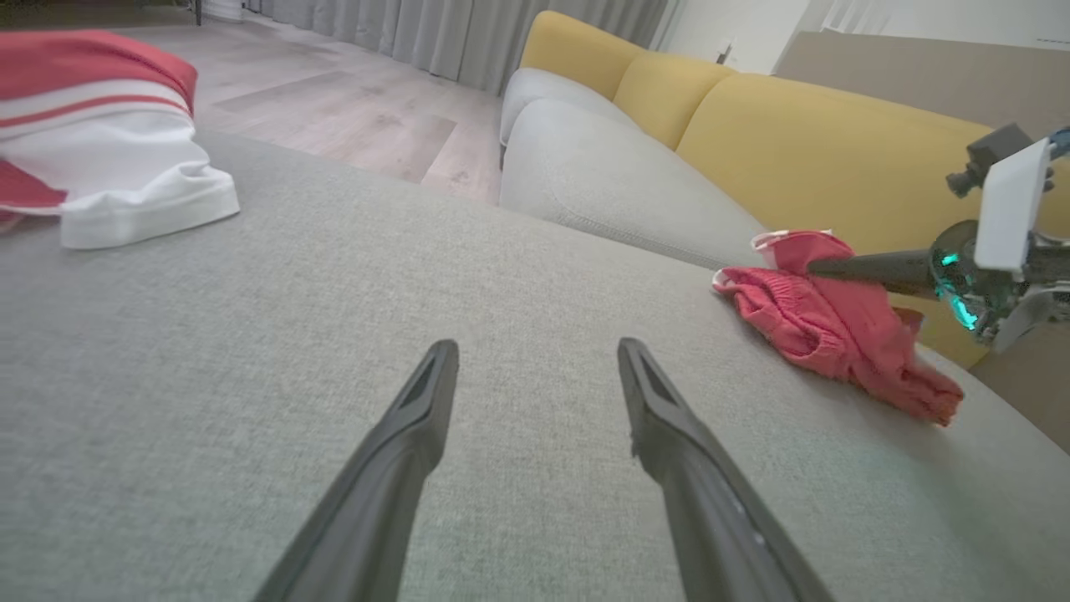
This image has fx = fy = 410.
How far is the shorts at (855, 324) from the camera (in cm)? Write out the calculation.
Actual span ≈ 7.4 cm
Endpoints: (811, 371), (886, 292)
Apparent span = √((886 - 811)² + (371 - 292)²) = 109 px
Depth = focal length · actual span / apparent span = 410 · 7.4 / 109 = 27.8 cm
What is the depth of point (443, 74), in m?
3.245
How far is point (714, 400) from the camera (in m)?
0.243
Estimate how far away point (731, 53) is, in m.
1.981
